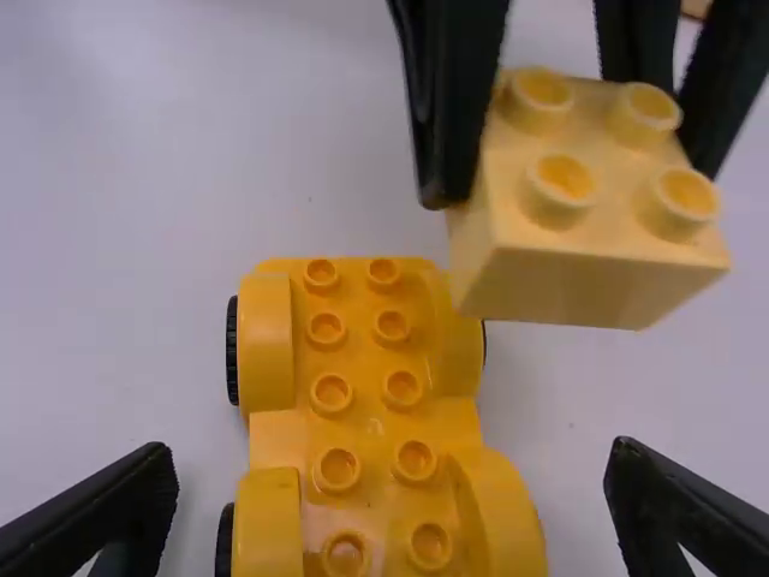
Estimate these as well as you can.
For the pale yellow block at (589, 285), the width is 3.1 cm.
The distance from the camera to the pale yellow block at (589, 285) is 6.3 cm.
